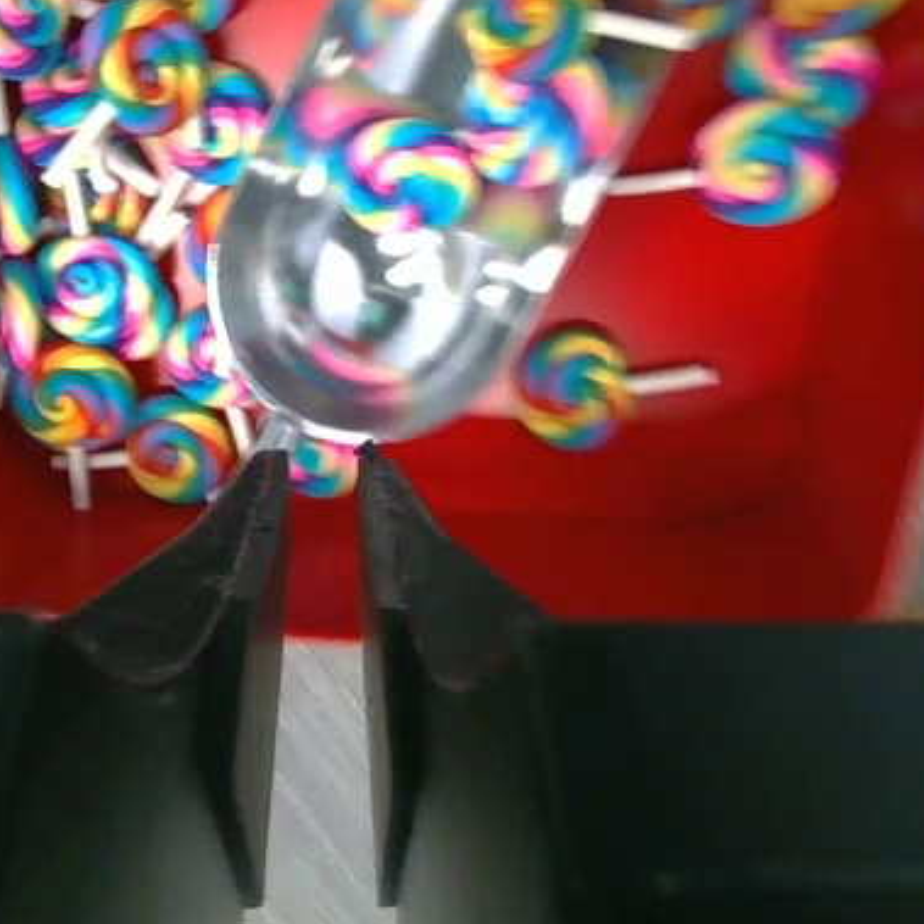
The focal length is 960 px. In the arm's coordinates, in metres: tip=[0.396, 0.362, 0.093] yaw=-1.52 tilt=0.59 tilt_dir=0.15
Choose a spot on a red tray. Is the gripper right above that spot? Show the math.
Red tray: pixel (754, 496)
Where the gripper would land: (332, 414)
Error right in the picture ≈ 0.096 m
Error up in the picture ≈ -0.032 m
Picture right, in the arm's axes = (cos(yaw), sin(yaw)) = (cos(-1.52), sin(-1.52)) = (0.051, -0.999)
Picture up, in the arm's axes = (-sin(yaw), cos(yaw)) = (0.999, 0.051)
Move = error right * picture right + error up * picture up = 0.096 * (0.051, -0.999) + (-0.032) * (0.999, 0.051) = (-0.027, -0.098) m
New position = tip + move = (0.396, 0.362) + (-0.027, -0.098) = (0.369, 0.264) m
Distance to move = sqrt((-0.027)^2 + (-0.098)^2) = 0.102 m
Lined up (within 0.02 m)? 0.102 >= 0.02, so no
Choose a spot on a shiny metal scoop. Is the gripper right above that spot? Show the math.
Shiny metal scoop: pixel (364, 335)
Where the gripper would land: (332, 414)
Error right in the picture ≈ 0.006 m
Error up in the picture ≈ 0.013 m
Picture right, in the arm's axes = (cos(yaw), sin(yaw)) = (cos(-1.52), sin(-1.52)) = (0.051, -0.999)
Picture up, in the arm's axes = (-sin(yaw), cos(yaw)) = (0.999, 0.051)
Move = error right * picture right + error up * picture up = 0.006 * (0.051, -0.999) + 0.013 * (0.999, 0.051) = (0.013, -0.005) m
New position = tip + move = (0.396, 0.362) + (0.013, -0.005) = (0.409, 0.357) m
Distance to move = sqrt(0.013^2 + (-0.005)^2) = 0.014 m
Lined up (within 0.02 m)? 0.014 < 0.02, so yes
